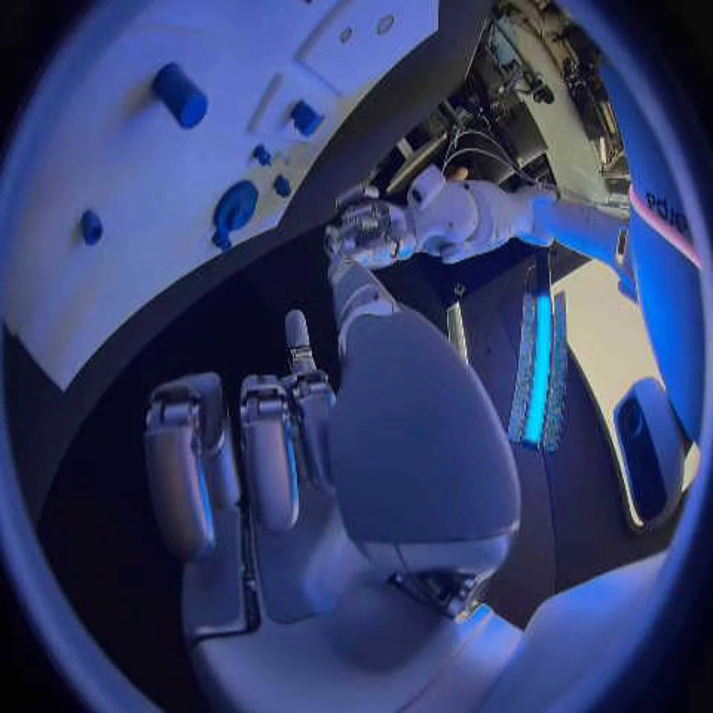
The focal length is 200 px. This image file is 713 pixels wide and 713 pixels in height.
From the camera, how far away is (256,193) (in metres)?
0.20

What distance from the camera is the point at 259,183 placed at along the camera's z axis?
0.21 metres

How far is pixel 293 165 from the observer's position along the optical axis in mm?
235

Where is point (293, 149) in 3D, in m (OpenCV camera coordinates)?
(-0.074, -0.214, 0.201)

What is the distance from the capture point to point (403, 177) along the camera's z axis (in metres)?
1.35

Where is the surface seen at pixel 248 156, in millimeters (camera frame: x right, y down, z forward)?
(-106, -166, 154)

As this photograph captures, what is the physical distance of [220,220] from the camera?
18.0 cm

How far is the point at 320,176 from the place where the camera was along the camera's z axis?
1.110ft

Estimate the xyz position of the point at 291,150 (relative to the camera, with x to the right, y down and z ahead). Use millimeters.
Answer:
(-76, -213, 201)

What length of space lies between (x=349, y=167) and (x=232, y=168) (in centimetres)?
36.1

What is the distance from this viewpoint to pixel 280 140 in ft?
0.55

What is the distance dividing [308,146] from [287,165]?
3.7cm

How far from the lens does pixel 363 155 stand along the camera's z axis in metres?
0.40

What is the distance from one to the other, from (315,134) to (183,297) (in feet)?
0.90

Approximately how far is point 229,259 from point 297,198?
0.17 metres

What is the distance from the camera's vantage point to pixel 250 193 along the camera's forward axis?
19.0 centimetres

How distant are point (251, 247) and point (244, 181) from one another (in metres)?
0.20
